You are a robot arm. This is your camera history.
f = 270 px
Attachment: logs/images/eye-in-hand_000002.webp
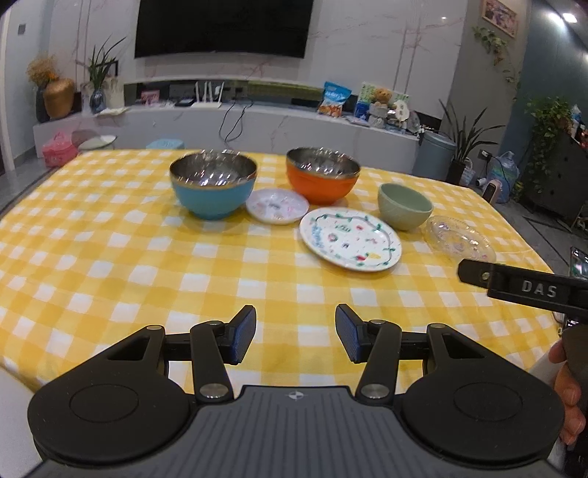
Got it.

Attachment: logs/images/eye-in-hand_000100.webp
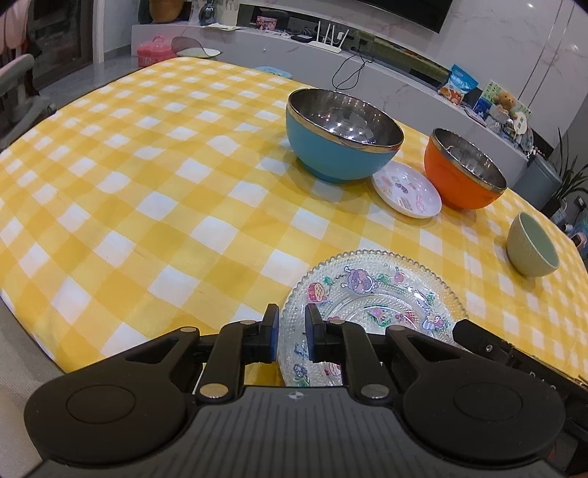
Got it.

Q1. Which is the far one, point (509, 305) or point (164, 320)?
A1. point (509, 305)

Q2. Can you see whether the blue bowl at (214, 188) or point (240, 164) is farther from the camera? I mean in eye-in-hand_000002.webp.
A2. point (240, 164)

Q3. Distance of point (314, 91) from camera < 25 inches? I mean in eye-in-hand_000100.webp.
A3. yes

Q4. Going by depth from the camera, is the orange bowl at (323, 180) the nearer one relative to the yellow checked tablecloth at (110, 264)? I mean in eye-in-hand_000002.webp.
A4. no

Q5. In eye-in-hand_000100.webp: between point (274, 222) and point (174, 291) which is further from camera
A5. point (274, 222)

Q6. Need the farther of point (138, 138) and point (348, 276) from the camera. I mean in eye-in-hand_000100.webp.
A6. point (138, 138)

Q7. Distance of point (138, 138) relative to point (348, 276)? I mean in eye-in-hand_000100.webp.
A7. approximately 11.0 inches

